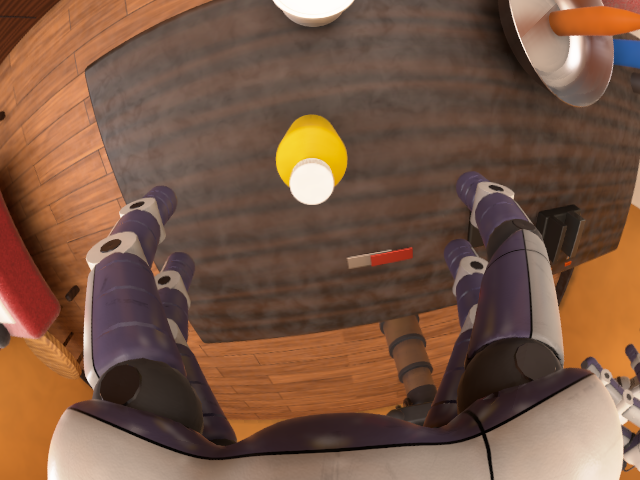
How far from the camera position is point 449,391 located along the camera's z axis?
0.102m

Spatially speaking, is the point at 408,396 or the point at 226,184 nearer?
the point at 226,184

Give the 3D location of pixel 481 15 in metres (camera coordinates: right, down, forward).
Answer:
(0.273, -0.379, 0.299)

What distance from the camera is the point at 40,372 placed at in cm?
151.0

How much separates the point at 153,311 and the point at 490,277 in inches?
4.51

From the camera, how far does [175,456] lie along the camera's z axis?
3.4 cm

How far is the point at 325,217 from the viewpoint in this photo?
1.594ft

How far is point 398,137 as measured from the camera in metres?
0.416

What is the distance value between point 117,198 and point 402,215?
1385mm

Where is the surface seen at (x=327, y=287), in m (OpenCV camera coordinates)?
(0.016, 0.098, 0.566)

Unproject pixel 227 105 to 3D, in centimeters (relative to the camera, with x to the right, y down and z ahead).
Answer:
(-14.5, -21.1, 38.1)

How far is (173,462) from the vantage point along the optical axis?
0.107ft

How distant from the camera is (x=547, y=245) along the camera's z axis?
1.559ft

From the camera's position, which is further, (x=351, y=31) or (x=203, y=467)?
(x=351, y=31)

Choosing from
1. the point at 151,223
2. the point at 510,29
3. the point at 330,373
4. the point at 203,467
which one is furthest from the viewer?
the point at 330,373

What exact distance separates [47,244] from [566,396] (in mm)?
2320

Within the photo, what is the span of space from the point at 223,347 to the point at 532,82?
2020mm

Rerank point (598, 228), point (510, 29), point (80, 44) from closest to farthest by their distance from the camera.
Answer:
point (510, 29) < point (598, 228) < point (80, 44)

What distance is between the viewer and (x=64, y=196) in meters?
1.116

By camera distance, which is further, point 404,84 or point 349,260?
point 349,260

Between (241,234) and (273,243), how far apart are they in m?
0.062

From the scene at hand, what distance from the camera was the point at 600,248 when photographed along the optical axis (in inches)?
21.89

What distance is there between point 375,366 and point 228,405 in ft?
4.787
